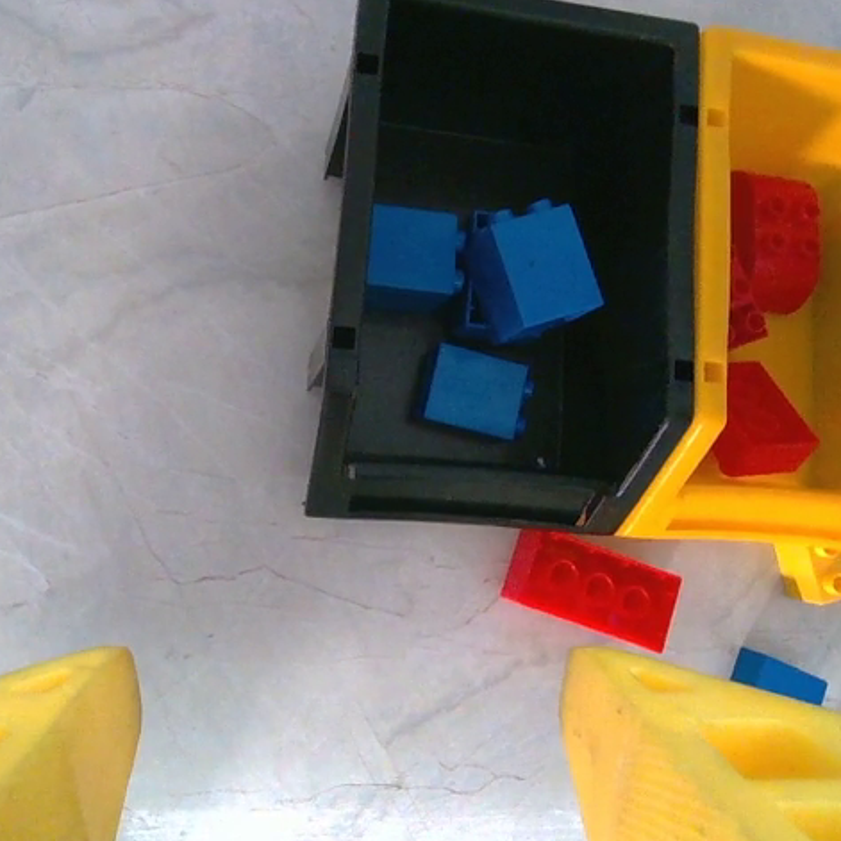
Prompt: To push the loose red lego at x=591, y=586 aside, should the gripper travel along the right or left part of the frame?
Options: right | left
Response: right

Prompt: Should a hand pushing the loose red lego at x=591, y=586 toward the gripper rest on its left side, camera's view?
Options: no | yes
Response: no

